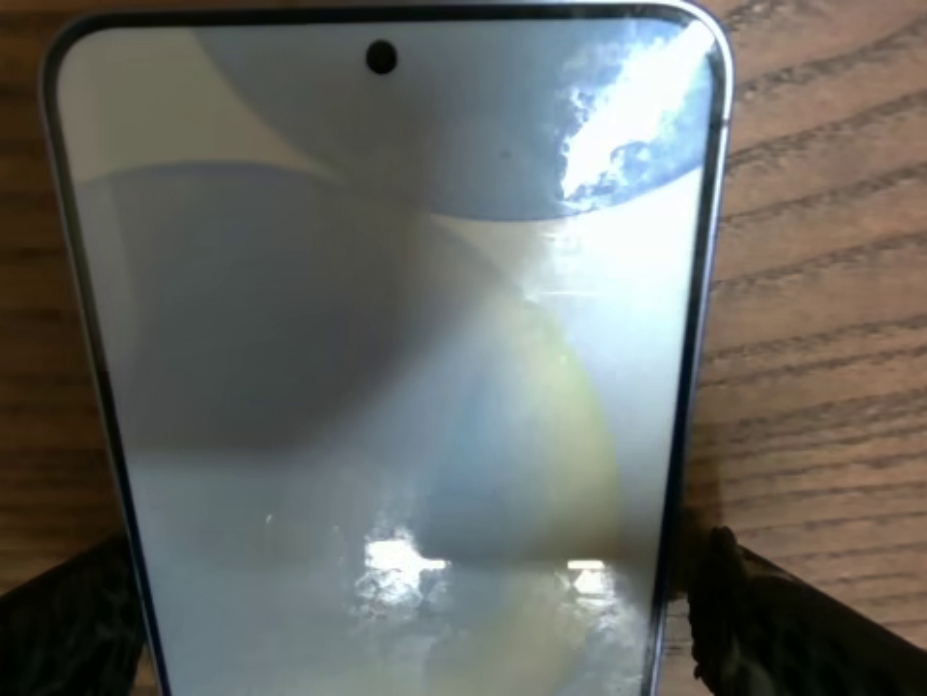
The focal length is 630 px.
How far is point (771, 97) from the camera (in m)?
0.07
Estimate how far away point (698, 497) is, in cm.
9.3
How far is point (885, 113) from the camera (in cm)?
7.6
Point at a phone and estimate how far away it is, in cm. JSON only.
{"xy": [389, 194], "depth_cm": 7.1}
